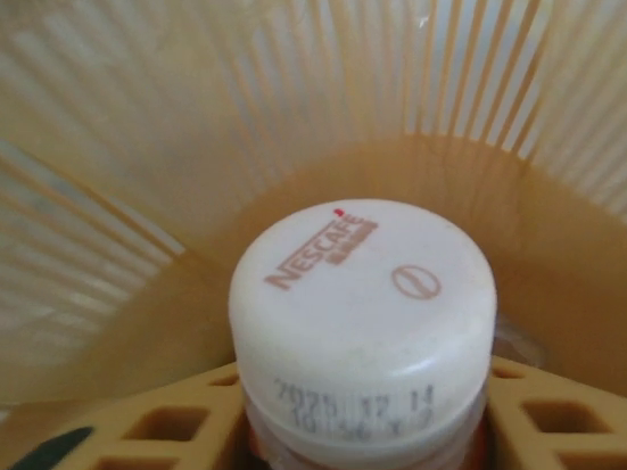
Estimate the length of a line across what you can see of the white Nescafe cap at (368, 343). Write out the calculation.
Real size ~ 3.5 cm
Opposite edges: (233, 343), (492, 343)
Size in the image = 492 - 233 = 259 px
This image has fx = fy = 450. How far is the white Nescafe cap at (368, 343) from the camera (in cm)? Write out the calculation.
Depth = focal length * real size / size in the image = 450 * 3.5 / 259 = 6.1 cm
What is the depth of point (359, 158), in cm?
15.9
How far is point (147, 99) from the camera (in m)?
0.089
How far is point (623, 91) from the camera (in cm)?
10.7
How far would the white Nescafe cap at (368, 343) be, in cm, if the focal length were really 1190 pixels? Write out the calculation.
Depth = focal length * real size / size in the image = 1190 * 3.5 / 259 = 16.1 cm
